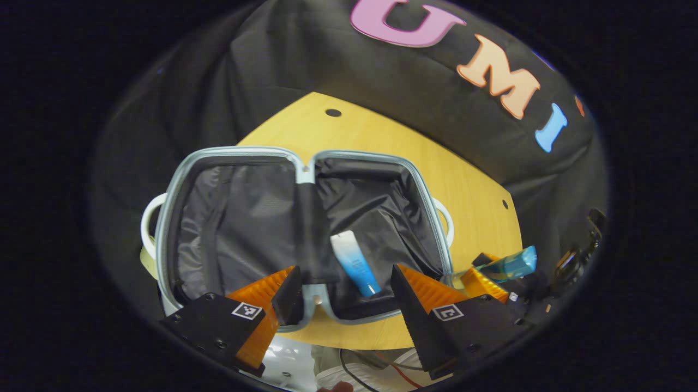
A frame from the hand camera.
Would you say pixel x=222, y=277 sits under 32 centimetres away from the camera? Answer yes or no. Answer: yes
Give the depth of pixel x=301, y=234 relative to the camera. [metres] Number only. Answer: 0.223
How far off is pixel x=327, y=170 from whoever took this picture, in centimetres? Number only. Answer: 31.5
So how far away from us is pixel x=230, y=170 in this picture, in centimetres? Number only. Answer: 27.2
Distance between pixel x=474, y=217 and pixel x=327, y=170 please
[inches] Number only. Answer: 18.5
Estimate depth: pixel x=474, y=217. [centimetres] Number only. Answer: 44.4
